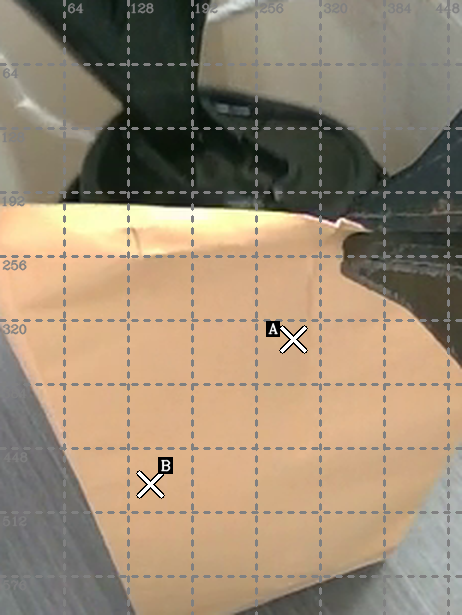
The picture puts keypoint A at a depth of 16 centimetres.
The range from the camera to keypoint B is 21 centimetres.
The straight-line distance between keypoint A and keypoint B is 7 centimetres.
